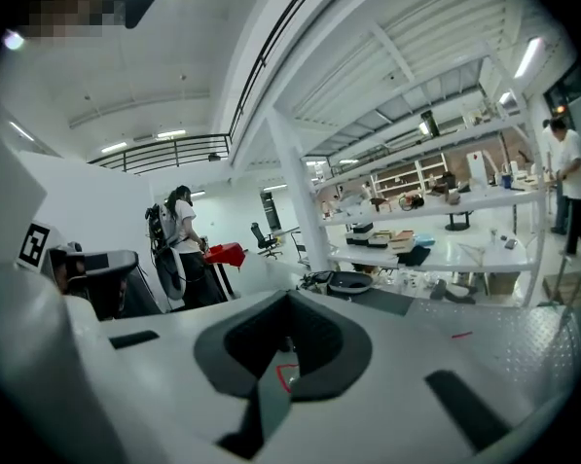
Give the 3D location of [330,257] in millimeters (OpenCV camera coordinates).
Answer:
(485, 311, 1751)

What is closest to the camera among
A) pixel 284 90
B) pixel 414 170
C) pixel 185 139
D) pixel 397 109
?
pixel 397 109

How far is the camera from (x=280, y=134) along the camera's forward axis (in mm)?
1589

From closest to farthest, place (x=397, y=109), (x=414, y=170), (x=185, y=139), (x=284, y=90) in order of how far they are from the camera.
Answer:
1. (x=397, y=109)
2. (x=284, y=90)
3. (x=185, y=139)
4. (x=414, y=170)

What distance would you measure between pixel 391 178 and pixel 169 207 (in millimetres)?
6844

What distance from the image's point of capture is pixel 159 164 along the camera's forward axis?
2905mm

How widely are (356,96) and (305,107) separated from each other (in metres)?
0.959

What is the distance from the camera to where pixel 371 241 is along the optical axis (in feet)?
5.121

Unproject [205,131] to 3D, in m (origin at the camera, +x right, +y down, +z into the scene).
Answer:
(-3.936, -4.601, 5.299)

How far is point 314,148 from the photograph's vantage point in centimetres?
144.3

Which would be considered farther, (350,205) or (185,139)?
(185,139)

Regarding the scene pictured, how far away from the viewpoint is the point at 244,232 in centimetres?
503.5

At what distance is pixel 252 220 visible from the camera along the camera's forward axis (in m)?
5.202

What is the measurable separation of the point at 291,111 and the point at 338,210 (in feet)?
6.338

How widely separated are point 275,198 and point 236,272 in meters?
4.234

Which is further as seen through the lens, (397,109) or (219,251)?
(219,251)

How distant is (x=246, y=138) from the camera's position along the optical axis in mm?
2377

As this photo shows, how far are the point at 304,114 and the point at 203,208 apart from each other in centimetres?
401.1

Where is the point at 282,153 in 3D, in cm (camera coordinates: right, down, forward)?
(-9.5, -98.9, 168.3)

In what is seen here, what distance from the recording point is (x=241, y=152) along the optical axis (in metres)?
2.777

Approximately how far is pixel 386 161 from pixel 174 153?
4665 millimetres

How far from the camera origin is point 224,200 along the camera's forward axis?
467.2 centimetres

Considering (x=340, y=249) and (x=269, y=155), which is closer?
(x=340, y=249)
